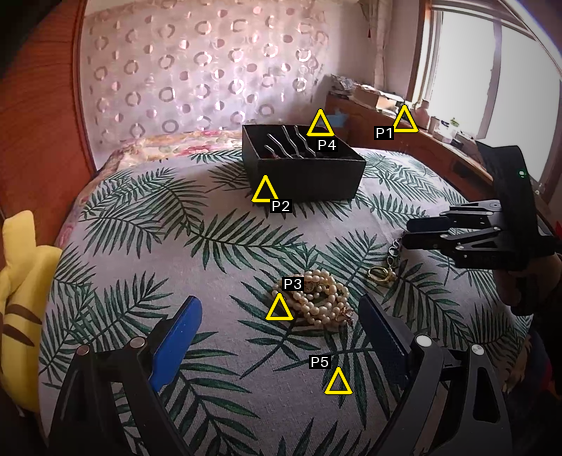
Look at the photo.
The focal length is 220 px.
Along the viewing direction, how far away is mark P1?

1396 mm

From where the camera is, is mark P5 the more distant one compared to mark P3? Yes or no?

no

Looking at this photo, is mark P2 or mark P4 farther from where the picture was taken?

mark P4

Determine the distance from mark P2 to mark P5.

183 mm

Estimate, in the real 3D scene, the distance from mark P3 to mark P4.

1930 mm

